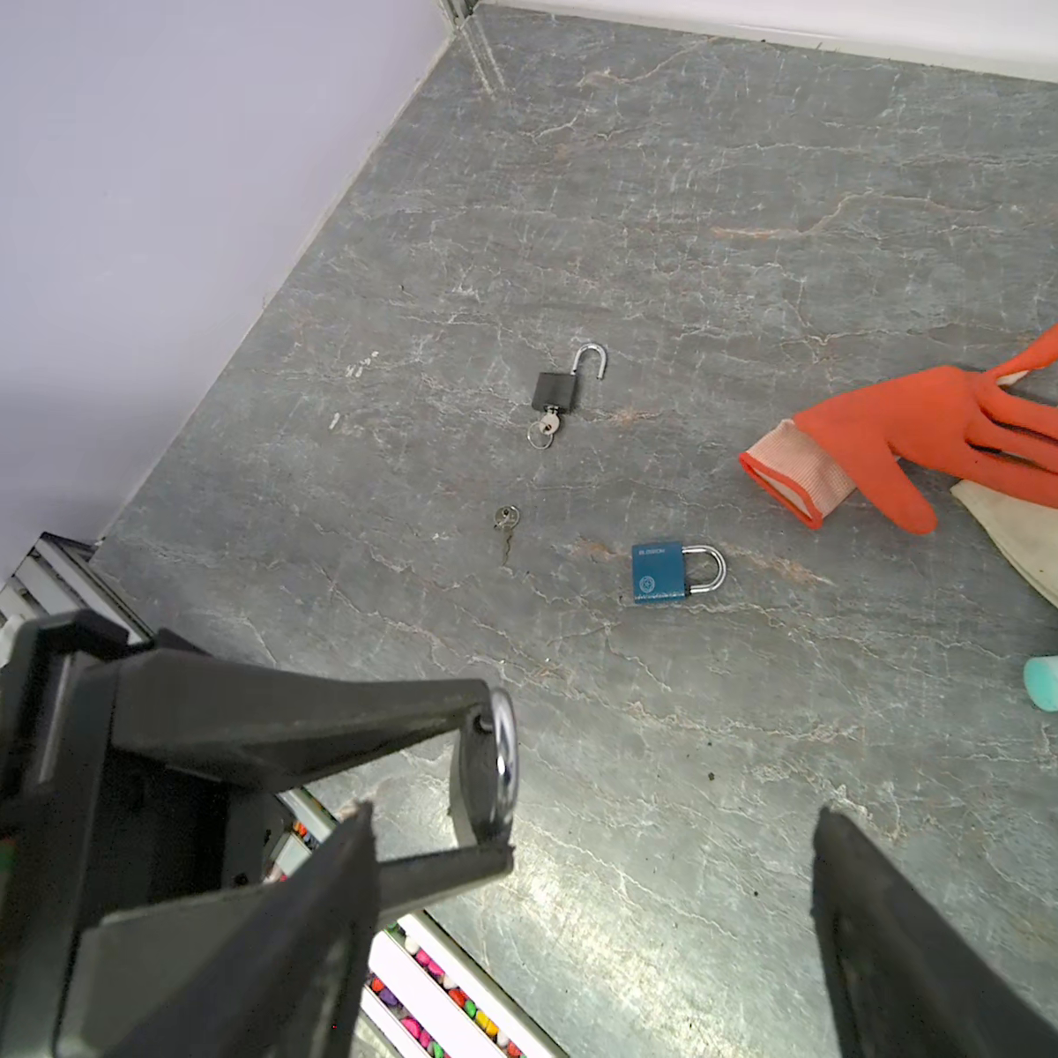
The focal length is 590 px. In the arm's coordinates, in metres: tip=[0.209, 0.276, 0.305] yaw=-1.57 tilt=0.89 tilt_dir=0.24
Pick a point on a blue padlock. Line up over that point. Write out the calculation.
Blue padlock: at (674, 575)
Going straight down, the gripper lands at: (724, 786)
Error right in the picture ≈ -0.021 m
Error up in the picture ≈ 0.120 m
Picture right, in the arm's axes = (cos(yaw), sin(yaw)) = (cos(-1.57), sin(-1.57)) = (0.001, -1.000)
Picture up, in the arm's axes = (-sin(yaw), cos(yaw)) = (1.000, 0.001)
Move = error right × picture right + error up × picture up = -0.021 × (0.001, -1.000) + 0.120 × (1.000, 0.001) = (0.120, 0.021) m
Goal = tip + move = (0.209, 0.276) + (0.120, 0.021) = (0.329, 0.297) m
Distance to move = √(0.120² + 0.021²) = 0.122 m
Lined up before the move (within 0.02 m)? 0.122 ≥ 0.02, so no
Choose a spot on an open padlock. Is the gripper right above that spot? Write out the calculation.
Open padlock: at (559, 390)
Going straight down, the gripper lands at: (724, 786)
Error right in the picture ≈ -0.104 m
Error up in the picture ≈ 0.270 m
Picture right, in the arm's axes = (cos(yaw), sin(yaw)) = (cos(-1.57), sin(-1.57)) = (0.001, -1.000)
Picture up, in the arm's axes = (-sin(yaw), cos(yaw)) = (1.000, 0.001)
Move = error right × picture right + error up × picture up = -0.104 × (0.001, -1.000) + 0.270 × (1.000, 0.001) = (0.270, 0.104) m
Goal = tip + move = (0.209, 0.276) + (0.270, 0.104) = (0.479, 0.380) m
Distance to move = √(0.270² + 0.104²) = 0.289 m
Lined up (within 0.02 m)? 0.289 ≥ 0.02, so no
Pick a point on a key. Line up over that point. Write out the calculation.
Key: at (506, 522)
Going straight down, the gripper lands at: (724, 786)
Error right in the picture ≈ -0.149 m
Error up in the picture ≈ 0.174 m
Picture right, in the arm's axes = (cos(yaw), sin(yaw)) = (cos(-1.57), sin(-1.57)) = (0.001, -1.000)
Picture up, in the arm's axes = (-sin(yaw), cos(yaw)) = (1.000, 0.001)
Move = error right × picture right + error up × picture up = -0.149 × (0.001, -1.000) + 0.174 × (1.000, 0.001) = (0.174, 0.149) m
Goal = tip + move = (0.209, 0.276) + (0.174, 0.149) = (0.383, 0.425) m
Distance to move = √(0.174² + 0.149²) = 0.229 m
Lined up before the move (within 0.02 m)? 0.229 ≥ 0.02, so no
